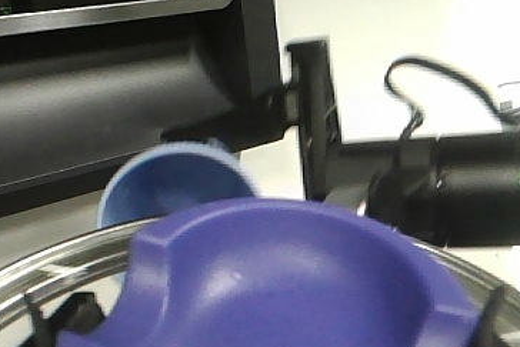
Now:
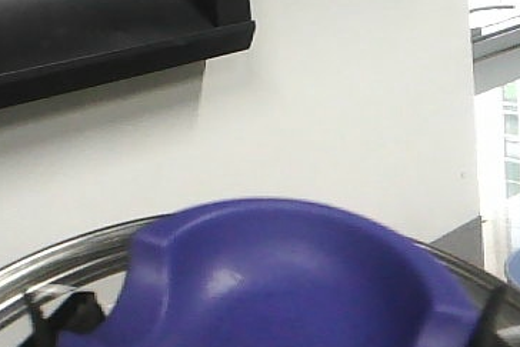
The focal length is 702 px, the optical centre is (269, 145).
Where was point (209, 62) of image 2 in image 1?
[244, 153]
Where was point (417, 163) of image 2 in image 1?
hidden
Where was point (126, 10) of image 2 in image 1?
[167, 107]
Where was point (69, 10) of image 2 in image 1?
[115, 109]
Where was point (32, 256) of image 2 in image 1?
moved
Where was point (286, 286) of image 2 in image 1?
moved
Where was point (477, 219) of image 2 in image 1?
hidden
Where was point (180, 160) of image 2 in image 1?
hidden
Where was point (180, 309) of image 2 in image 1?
moved
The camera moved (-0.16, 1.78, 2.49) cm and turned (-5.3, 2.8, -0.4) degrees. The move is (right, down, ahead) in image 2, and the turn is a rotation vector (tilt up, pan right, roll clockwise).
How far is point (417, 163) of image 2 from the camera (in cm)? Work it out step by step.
Match in image 1: hidden, so can't triangulate
Depth ≈ 82.6 cm
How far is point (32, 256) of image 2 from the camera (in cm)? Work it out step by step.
Match in image 1: it moved, so can't triangulate
Depth ≈ 18.1 cm
